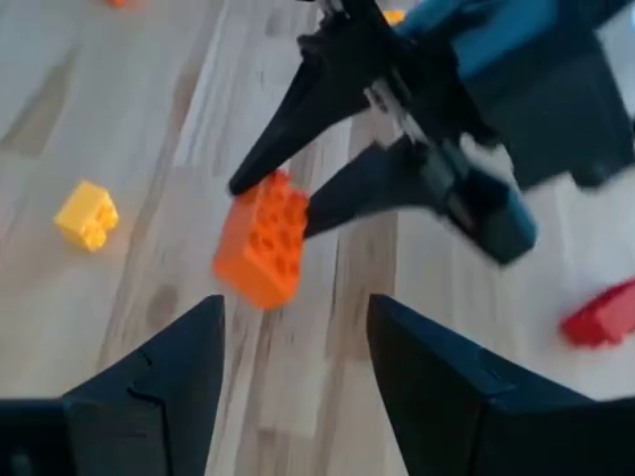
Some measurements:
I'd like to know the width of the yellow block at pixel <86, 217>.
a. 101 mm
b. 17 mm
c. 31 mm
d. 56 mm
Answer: c
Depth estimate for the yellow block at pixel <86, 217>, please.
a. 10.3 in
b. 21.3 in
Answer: a
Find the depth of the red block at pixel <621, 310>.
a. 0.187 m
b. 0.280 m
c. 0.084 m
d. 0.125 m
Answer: b
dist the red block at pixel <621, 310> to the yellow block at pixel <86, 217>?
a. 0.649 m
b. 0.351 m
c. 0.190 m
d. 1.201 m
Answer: b
